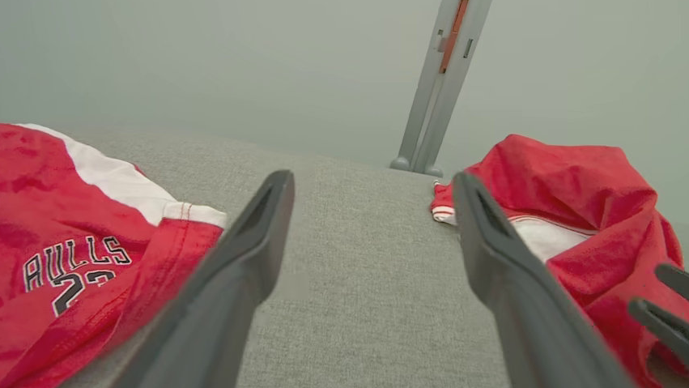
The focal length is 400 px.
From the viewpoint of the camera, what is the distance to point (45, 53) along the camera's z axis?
69.4cm

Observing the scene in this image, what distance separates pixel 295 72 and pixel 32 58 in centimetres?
47.2

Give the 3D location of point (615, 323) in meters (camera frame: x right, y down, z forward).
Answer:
(0.180, 0.086, 0.259)

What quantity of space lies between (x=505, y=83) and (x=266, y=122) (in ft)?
1.504

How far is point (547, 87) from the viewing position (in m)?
0.714

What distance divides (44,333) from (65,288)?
39mm

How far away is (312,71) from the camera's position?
712mm

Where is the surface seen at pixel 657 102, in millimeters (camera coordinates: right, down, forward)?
(611, -178, 727)

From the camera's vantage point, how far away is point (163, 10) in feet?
2.158

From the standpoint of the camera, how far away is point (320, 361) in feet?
0.779

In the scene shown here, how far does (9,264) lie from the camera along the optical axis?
229mm

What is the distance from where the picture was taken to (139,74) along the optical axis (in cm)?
71.6

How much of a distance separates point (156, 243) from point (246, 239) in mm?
186

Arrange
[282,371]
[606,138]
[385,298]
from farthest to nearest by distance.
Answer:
[606,138], [385,298], [282,371]

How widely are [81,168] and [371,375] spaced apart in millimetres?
286

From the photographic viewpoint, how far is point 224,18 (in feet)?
2.181

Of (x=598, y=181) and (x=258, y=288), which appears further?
(x=598, y=181)

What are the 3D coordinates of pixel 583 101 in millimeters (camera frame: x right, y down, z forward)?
(460, -177, 728)

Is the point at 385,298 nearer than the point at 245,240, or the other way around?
the point at 245,240

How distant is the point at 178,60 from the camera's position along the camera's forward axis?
70.2 cm

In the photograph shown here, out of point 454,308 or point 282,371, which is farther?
point 454,308

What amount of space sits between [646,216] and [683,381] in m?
0.117

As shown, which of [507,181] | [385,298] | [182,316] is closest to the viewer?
[182,316]
